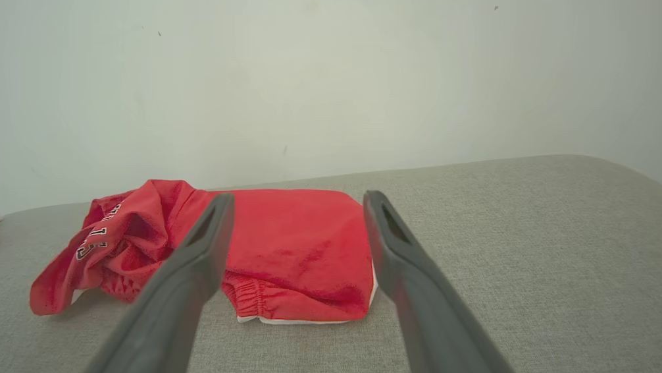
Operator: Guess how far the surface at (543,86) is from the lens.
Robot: The camera is 56.9 centimetres from the surface at (543,86).
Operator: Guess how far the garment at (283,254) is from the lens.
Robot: The camera is 24.1 centimetres from the garment at (283,254).
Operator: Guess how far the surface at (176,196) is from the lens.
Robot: The camera is 28.9 centimetres from the surface at (176,196).
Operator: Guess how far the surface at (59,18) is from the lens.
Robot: The camera is 55.4 centimetres from the surface at (59,18).
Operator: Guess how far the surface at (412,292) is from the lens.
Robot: The camera is 7.5 centimetres from the surface at (412,292).
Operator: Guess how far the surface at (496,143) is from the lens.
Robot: The camera is 61.1 centimetres from the surface at (496,143).
